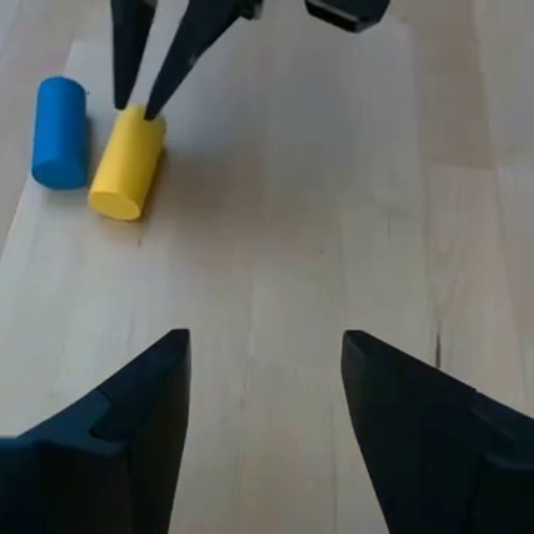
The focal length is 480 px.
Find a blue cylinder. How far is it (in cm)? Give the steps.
Pixel: (60, 153)
Opposite edges: (59, 77), (59, 189)
Span in pixels = 189 - 77 = 112 px
Actual span ~ 6.6 cm
Distance = focal length * actual span / span in pixels = 480 * 6.6 / 112 = 28.3 cm
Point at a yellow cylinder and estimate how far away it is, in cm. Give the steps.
Pixel: (135, 143)
Opposite edges: (110, 217), (145, 110)
Span in pixels = sqrt((145 - 110)**2 + (217 - 110)**2) = 113 px
Actual span ~ 6.4 cm
Distance = focal length * actual span / span in pixels = 480 * 6.4 / 113 = 27.2 cm
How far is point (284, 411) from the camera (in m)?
0.234
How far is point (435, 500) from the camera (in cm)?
6.8
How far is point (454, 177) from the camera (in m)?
0.289
